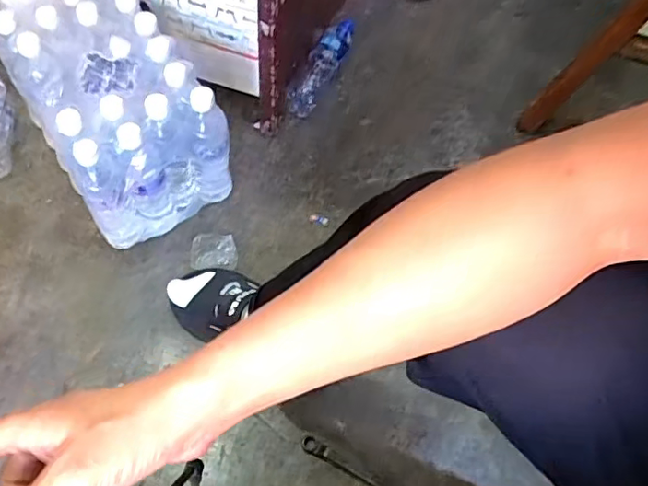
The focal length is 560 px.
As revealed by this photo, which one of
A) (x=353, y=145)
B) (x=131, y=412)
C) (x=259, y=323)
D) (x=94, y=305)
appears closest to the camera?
(x=131, y=412)

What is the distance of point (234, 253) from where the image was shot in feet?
2.972

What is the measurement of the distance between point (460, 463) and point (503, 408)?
43.8 cm

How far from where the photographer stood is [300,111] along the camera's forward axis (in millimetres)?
1073

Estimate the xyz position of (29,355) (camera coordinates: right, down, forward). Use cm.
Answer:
(-44.8, 16.9, 77.9)

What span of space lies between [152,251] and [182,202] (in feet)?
0.332

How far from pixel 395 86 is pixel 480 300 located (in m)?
0.880

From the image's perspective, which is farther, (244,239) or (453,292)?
(244,239)

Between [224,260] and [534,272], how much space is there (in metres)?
0.646

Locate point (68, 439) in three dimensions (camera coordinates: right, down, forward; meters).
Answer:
(-0.131, 0.100, 0.261)

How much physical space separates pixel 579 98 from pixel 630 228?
33.52 inches

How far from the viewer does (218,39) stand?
99.9 centimetres

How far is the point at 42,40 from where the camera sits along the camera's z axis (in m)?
0.836

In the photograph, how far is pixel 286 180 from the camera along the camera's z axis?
1.014m

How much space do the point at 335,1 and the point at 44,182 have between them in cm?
65.0

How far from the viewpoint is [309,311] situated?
0.297m

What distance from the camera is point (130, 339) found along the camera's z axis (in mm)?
836

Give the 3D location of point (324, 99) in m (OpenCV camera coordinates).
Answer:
(-0.006, -0.256, 1.083)

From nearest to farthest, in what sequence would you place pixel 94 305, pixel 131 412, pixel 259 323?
pixel 131 412 → pixel 259 323 → pixel 94 305

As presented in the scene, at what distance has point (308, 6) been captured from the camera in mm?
1137

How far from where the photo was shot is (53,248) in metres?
0.897

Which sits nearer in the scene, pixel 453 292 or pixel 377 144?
pixel 453 292

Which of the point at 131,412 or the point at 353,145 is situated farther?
the point at 353,145
